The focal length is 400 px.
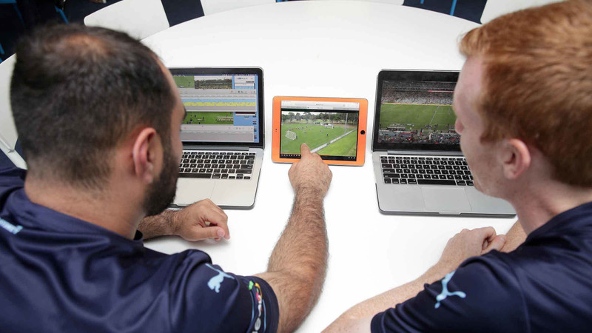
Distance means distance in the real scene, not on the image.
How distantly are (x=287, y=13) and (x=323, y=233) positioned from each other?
1.54 metres

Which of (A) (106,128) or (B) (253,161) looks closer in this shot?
(A) (106,128)

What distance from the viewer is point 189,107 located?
1.34 meters

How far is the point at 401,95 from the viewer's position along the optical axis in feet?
4.21

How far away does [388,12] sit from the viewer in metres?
2.21

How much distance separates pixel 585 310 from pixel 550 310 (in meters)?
0.05

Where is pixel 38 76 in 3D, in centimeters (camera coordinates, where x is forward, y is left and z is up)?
(65, 42, 15)

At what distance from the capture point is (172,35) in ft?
6.73

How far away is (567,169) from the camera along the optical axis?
67cm

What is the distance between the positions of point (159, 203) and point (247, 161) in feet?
1.79

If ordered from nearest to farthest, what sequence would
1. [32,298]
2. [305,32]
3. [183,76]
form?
[32,298]
[183,76]
[305,32]

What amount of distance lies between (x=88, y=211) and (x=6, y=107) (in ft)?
3.56

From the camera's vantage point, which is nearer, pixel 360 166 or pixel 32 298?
pixel 32 298

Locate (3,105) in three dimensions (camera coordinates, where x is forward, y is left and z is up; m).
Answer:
(1.46, 1.08, 0.23)

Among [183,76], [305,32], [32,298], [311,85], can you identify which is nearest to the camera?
[32,298]

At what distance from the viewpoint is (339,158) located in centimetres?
138

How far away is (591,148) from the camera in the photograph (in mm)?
642

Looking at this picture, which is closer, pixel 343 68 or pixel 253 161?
pixel 253 161

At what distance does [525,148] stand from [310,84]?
117 cm

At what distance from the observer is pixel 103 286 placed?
25.2 inches

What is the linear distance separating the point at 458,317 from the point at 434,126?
78 cm

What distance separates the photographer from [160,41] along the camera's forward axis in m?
2.01

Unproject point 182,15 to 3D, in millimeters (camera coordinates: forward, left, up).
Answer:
(3547, 1020, 1352)
